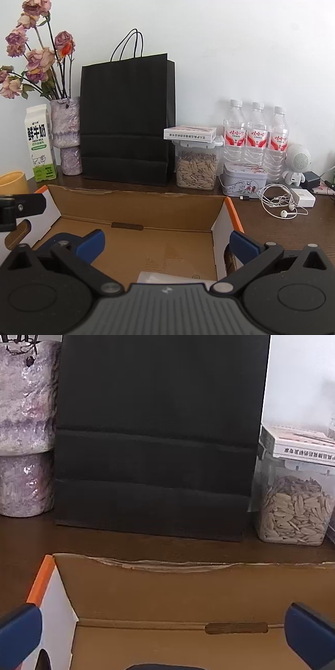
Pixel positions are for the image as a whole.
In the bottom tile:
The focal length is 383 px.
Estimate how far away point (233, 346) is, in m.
0.410
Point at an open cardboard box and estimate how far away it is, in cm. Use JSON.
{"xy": [218, 590], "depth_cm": 31.3}
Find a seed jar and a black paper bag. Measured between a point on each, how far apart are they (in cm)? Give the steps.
Seed jar: at (297, 498), depth ~ 47.1 cm
Black paper bag: at (161, 406), depth ~ 44.5 cm
Gap across the image ~ 20.5 cm
Depth gap = 47.1 - 44.5 = 2.6 cm
Straight-line distance = sqrt(gap across the image**2 + depth gap**2) = sqrt(20.5**2 + 2.6**2) = 20.7 cm
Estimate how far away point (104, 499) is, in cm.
48.8
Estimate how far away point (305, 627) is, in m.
0.119
